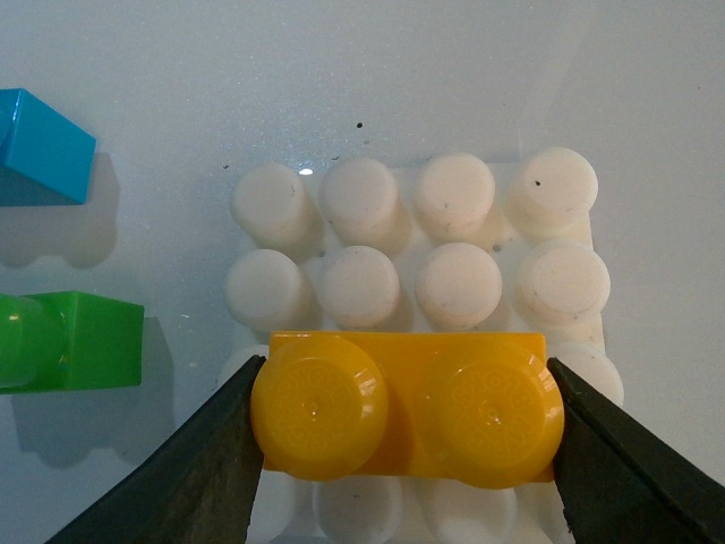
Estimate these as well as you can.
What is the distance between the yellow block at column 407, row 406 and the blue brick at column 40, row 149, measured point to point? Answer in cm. ~16.8 cm.
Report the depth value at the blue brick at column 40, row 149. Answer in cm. ~16.8 cm.
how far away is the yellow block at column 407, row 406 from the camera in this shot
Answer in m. ~0.090 m.
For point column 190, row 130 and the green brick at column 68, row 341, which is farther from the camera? Point column 190, row 130.
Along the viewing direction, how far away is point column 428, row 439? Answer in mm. ~80 mm.
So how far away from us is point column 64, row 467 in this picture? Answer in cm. ~16.8 cm.
